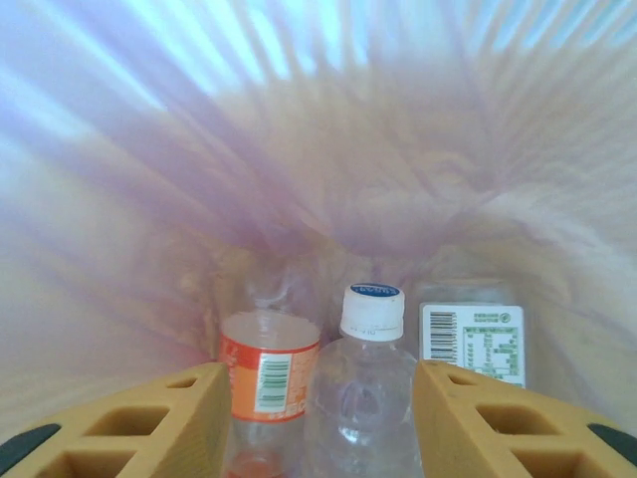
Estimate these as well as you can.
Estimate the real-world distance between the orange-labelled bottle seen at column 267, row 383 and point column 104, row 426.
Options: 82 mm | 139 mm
139 mm
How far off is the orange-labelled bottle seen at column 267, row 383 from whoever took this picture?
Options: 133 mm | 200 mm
200 mm
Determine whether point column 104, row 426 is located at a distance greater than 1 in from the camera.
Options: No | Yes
Yes
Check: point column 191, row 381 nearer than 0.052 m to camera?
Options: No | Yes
No
